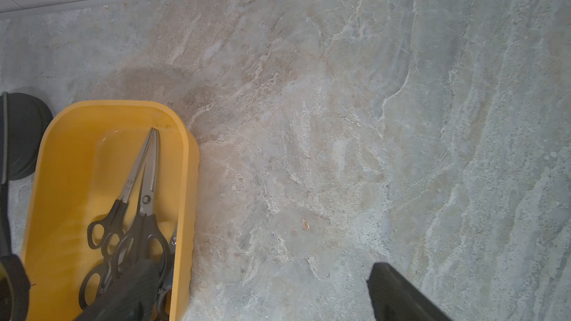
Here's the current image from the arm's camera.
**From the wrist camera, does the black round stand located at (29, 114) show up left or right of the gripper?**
left

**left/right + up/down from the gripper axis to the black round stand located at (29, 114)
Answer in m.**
left by 0.319 m, down by 0.028 m

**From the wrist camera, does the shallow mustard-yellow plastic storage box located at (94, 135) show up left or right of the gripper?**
left

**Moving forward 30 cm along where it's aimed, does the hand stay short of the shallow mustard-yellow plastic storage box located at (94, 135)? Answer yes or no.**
no

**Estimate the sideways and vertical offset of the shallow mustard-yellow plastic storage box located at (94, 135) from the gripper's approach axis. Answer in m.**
left by 0.218 m, down by 0.044 m

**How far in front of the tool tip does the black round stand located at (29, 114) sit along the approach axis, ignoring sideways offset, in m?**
0.234 m

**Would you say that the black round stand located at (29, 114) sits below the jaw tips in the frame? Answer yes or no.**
no

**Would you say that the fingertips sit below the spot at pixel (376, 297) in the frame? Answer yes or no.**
no

